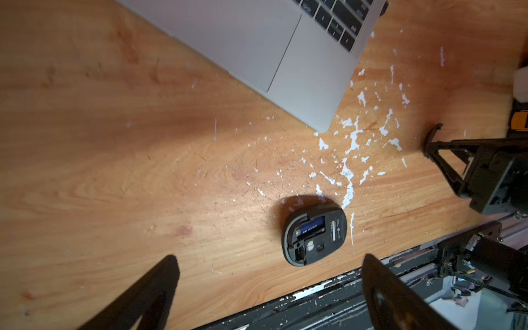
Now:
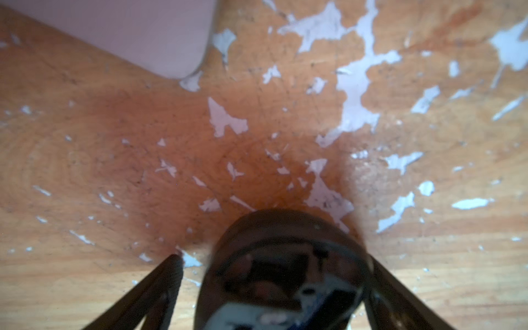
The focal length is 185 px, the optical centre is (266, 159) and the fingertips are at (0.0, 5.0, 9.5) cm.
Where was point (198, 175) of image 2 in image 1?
[312, 163]
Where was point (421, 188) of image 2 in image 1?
[369, 168]
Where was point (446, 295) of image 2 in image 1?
[380, 212]
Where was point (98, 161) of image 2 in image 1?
[281, 157]
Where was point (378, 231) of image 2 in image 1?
[359, 184]
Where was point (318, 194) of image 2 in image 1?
[344, 170]
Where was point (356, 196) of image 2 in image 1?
[354, 171]
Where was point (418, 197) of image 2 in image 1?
[369, 171]
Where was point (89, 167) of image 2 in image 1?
[277, 159]
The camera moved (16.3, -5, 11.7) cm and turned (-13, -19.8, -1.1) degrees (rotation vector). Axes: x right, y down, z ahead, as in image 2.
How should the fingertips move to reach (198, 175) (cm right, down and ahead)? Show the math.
In image 1: (312, 163)
Lens distortion: small
Without the rotation = (312, 163) rotated by (13, 19.8, 1.1) degrees = (392, 119)
Shift in x = 392 - 198 = 194 px
Pixels from centre = 392 - 266 = 126 px
Depth = (focal length × move right - pixels from centre × move ahead) / shift = (185 × 16.3 - 126 × 11.7) / 194 = (3015.5 - 1474.2) / 194 = 1541.3 / 194 = 7.9 cm
Right of the camera = (x - centre x) × depth / focal length = (198 - 266) × 7.9 / 185 = -2.9 cm
Down from the camera = (y - centre y) × depth / focal length = (175 - 159) × 7.9 / 185 = 0.7 cm
From the fingertips = (right, down, depth) - fingertips = (-2.9, 0.7, 7.9) - (0.0, 5.0, 9.5) = (-2.9, -4.3, -1.6) cm
Between the fingers? no
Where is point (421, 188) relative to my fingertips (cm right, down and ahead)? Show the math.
In image 1: (369, 168)
Lens distortion: small
Without the rotation = (369, 168) rotated by (13, 19.8, 1.1) degrees = (481, 125)
Shift in y = 125 - 188 = -63 px
Pixels from centre = 125 - 159 = -34 px
Depth = (focal length × move down - pixels from centre × move ahead) / shift = (185 × (-5) - (-34) × 11.7) / (-63) = (-925 - (-397.8)) / (-63) = -527.2 / (-63) = 8.4 cm
Right of the camera = (x - centre x) × depth / focal length = (421 - 266) × 8.4 / 185 = 7.0 cm
Down from the camera = (y - centre y) × depth / focal length = (188 - 159) × 8.4 / 185 = 1.3 cm
From the fingertips = (right, down, depth) - fingertips = (7.0, 1.3, 8.4) - (0.0, 5.0, 9.5) = (7.0, -3.7, -1.1) cm
Between the fingers? no
